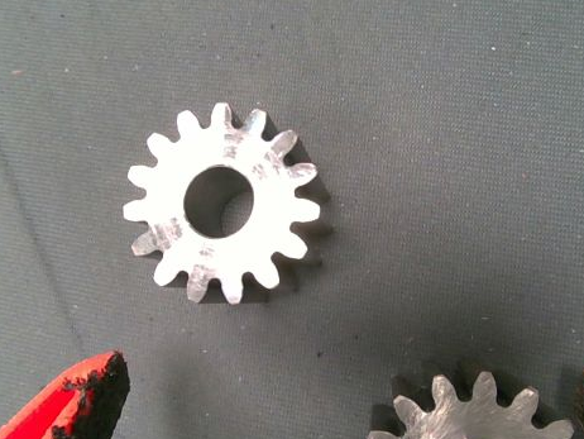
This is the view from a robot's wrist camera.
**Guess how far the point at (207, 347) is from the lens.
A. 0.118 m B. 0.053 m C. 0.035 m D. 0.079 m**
A. 0.118 m

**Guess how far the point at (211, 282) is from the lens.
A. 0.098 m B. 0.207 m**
A. 0.098 m

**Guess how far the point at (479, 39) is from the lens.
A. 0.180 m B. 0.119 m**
B. 0.119 m

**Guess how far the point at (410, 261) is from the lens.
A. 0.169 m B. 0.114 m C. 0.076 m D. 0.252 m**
B. 0.114 m

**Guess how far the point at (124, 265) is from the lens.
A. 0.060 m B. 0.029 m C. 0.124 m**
C. 0.124 m

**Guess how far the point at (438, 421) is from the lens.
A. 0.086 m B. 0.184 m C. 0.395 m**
A. 0.086 m

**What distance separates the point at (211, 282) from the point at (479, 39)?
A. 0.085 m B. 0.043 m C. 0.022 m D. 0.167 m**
A. 0.085 m

